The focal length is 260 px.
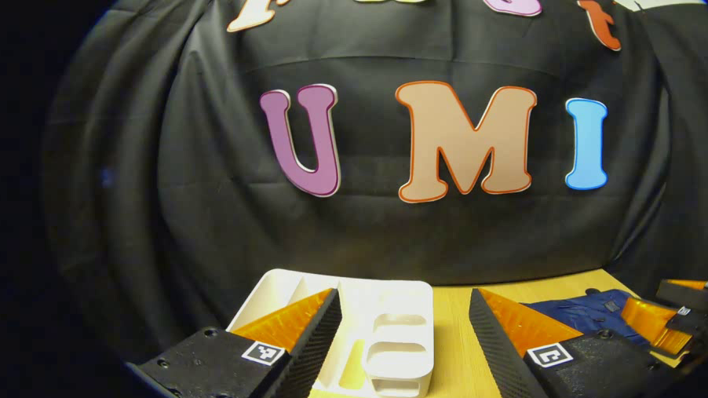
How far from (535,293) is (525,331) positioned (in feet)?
2.27

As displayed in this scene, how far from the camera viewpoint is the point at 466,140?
50.6cm

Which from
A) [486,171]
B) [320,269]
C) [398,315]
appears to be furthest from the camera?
[320,269]

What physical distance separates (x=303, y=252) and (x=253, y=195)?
0.785 ft

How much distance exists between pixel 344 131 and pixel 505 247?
54.2cm

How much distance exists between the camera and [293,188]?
2.187 ft

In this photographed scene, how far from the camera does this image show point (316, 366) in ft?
0.31

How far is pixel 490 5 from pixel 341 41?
1.390ft

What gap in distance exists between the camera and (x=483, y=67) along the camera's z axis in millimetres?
456

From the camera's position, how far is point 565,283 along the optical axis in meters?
0.54

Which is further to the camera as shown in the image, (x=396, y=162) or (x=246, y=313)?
(x=396, y=162)

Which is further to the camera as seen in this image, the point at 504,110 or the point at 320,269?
the point at 320,269

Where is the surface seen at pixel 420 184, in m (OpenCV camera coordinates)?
(0.153, -0.037, 0.566)

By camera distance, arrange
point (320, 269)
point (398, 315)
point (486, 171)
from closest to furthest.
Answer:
point (398, 315) < point (486, 171) < point (320, 269)

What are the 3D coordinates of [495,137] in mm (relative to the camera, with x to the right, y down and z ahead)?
(319, -161, 493)

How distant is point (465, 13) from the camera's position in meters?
0.42

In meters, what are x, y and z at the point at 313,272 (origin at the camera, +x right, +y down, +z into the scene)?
(-0.133, 0.254, 0.746)

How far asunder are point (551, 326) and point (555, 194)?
0.62 meters

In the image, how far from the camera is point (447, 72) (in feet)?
1.58

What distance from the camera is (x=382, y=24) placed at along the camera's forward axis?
0.48 metres

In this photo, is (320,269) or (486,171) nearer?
(486,171)

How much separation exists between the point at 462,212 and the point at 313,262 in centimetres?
45.9

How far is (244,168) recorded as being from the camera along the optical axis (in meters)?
0.67
